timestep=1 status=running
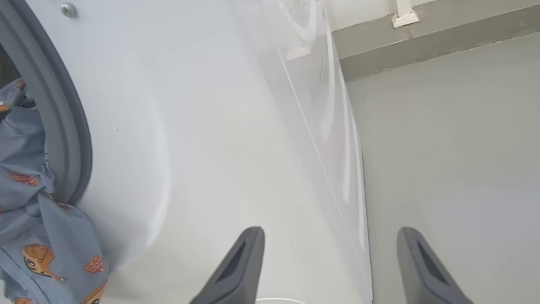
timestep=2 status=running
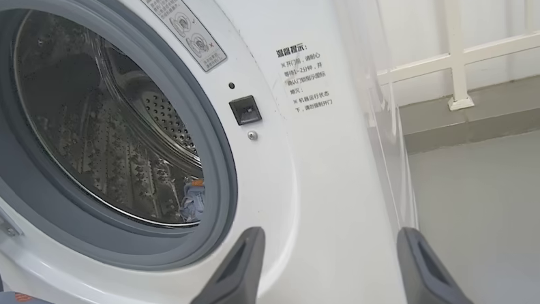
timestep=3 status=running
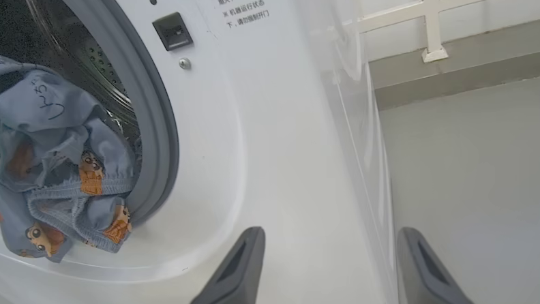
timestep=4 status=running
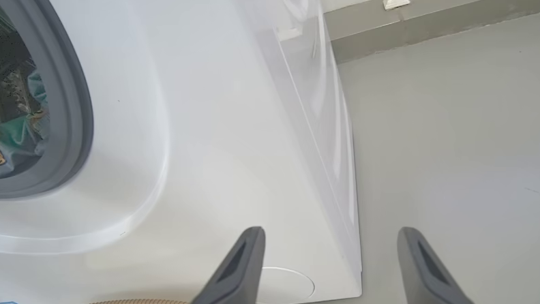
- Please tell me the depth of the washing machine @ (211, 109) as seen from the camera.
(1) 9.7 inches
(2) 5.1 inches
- 1
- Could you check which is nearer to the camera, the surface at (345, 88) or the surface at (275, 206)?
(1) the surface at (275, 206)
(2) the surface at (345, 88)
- 1
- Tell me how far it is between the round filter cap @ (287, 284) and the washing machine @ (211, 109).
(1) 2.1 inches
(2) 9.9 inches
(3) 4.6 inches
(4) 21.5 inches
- 2
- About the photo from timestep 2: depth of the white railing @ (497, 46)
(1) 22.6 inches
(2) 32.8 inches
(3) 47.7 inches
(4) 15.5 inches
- 2
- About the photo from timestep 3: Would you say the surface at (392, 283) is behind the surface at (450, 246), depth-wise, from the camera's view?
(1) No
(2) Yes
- 1
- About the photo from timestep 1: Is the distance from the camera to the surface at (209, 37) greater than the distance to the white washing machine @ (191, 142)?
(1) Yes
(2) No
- 2
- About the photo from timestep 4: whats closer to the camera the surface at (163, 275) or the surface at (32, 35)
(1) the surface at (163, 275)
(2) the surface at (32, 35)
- 2
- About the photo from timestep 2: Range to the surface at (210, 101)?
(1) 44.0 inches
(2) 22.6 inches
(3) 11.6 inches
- 3
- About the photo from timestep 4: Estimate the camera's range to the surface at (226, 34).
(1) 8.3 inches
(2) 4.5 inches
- 1
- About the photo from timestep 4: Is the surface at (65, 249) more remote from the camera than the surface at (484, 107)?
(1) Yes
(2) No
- 2
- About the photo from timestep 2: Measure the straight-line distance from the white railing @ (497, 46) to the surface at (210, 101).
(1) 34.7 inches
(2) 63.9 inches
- 1
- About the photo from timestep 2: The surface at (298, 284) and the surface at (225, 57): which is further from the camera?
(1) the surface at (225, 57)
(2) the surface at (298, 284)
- 2
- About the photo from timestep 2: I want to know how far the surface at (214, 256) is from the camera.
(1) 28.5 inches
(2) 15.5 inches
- 2
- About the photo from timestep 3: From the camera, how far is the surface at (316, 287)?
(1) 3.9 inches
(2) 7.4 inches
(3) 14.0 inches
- 3
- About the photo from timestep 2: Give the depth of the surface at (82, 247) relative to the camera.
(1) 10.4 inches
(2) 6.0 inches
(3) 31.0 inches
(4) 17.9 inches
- 4
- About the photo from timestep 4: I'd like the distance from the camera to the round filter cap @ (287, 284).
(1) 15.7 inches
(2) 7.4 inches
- 1
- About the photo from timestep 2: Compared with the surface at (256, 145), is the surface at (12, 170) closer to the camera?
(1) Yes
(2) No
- 2
